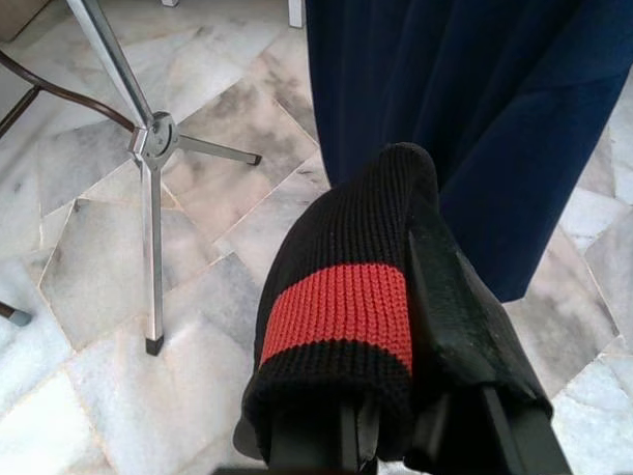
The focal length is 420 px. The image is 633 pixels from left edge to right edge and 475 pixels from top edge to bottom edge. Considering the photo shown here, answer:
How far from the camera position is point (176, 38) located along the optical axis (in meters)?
1.174

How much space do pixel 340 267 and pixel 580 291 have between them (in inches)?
35.45

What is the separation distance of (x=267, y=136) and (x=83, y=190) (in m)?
0.428

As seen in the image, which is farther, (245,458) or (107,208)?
(107,208)

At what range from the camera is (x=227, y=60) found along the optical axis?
1.126 meters

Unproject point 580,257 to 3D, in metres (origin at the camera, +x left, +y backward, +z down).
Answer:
(-0.525, -0.838, 0.040)

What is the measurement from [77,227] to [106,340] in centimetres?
26.7

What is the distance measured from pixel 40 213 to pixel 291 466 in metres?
1.028

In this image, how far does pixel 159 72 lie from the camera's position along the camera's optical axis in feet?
3.628

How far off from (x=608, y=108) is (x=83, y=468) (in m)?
0.818

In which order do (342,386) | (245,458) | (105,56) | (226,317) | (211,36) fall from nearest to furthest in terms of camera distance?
(342,386) < (105,56) < (245,458) < (226,317) < (211,36)

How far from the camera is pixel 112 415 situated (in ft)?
2.318

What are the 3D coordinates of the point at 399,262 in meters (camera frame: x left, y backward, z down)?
(-0.012, -0.063, 0.004)

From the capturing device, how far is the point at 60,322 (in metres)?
0.784

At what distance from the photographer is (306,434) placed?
6.7cm

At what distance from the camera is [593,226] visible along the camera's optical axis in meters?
0.872

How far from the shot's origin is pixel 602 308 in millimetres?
788

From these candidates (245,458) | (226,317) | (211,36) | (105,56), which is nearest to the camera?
(105,56)

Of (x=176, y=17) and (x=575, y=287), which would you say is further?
(x=176, y=17)

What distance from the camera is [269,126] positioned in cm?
100.9

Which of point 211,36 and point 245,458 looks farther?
point 211,36

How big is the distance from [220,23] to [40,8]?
54.5 cm

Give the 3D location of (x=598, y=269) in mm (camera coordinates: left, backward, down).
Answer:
(-553, -827, 62)
